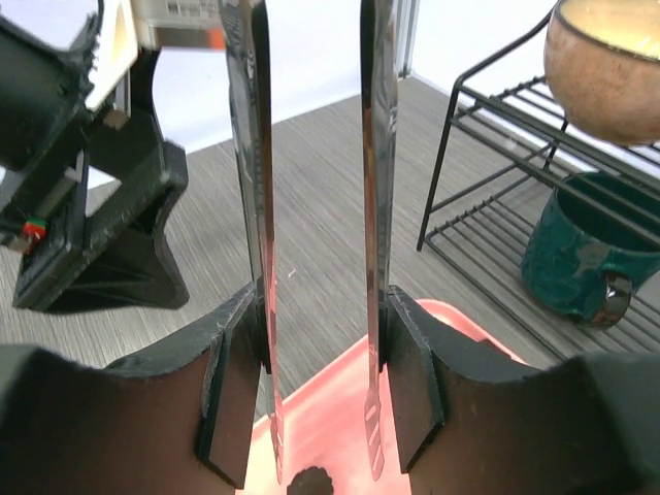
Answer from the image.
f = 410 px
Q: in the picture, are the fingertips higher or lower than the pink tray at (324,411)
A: higher
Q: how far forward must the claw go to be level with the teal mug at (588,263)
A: 8.8 cm
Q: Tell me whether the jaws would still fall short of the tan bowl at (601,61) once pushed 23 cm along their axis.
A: no
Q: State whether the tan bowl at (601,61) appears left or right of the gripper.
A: right
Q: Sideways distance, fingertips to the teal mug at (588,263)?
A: 18.0 cm right
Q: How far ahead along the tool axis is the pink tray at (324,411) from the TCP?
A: 1.2 cm
